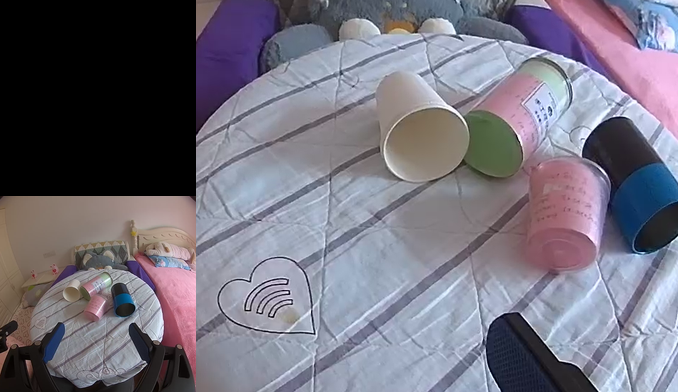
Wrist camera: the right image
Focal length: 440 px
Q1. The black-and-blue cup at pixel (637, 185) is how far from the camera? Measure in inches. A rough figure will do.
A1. 13 in, roughly.

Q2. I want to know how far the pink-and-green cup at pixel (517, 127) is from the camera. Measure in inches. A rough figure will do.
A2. I'd estimate 14 in.

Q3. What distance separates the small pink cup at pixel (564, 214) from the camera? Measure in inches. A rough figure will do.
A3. Roughly 12 in from the viewpoint.

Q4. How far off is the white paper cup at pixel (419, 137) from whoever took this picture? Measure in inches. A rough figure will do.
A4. Roughly 14 in.

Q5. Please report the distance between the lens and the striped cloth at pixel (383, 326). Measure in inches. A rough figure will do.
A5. I'd say 11 in.

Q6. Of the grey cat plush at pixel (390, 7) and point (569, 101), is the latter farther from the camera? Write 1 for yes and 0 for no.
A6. 0

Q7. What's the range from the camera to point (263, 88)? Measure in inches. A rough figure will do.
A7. Its depth is about 18 in.

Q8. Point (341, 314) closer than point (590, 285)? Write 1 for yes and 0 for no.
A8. 1

